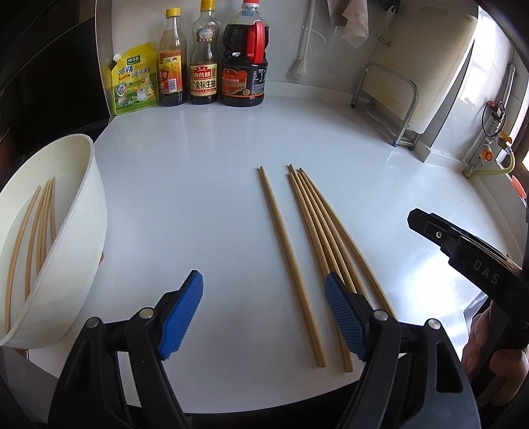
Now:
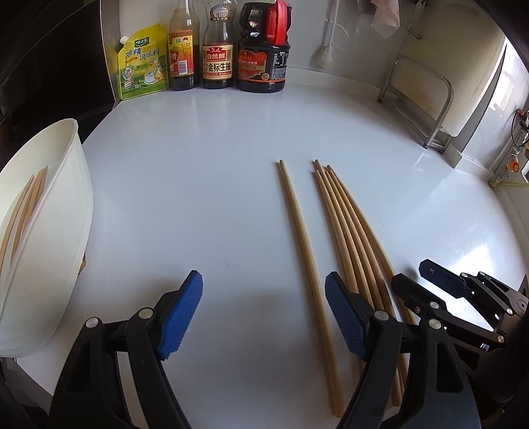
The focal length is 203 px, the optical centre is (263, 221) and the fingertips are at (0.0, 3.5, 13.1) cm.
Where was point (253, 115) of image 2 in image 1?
[236, 128]
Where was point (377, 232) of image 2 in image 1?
[345, 224]
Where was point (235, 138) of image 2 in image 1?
[222, 149]
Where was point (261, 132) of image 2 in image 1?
[243, 143]
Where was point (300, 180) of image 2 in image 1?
[277, 183]
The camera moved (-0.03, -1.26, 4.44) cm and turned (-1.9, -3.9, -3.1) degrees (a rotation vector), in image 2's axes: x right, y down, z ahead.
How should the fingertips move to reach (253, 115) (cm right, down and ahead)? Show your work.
Same point in image 1: (236, 128)
Lens distortion: too large to triangulate
Depth by eye ≈ 27.4 cm
Right of the camera ≈ -1.6 cm
Down from the camera ≈ -15.8 cm
From the fingertips = (right, down, depth) - fingertips = (-1.6, -15.8, 27.4) - (0.0, 3.5, 13.1) = (-1.6, -19.3, 14.3) cm
Between the fingers? no
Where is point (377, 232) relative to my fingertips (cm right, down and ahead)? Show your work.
Same point in image 1: (345, 224)
Lens distortion: too large to triangulate
Depth by eye ≈ 17.3 cm
Right of the camera ≈ 10.9 cm
Down from the camera ≈ 1.1 cm
From the fingertips = (right, down, depth) - fingertips = (10.9, 1.1, 17.3) - (0.0, 3.5, 13.1) = (10.9, -2.4, 4.2) cm
Between the fingers? no
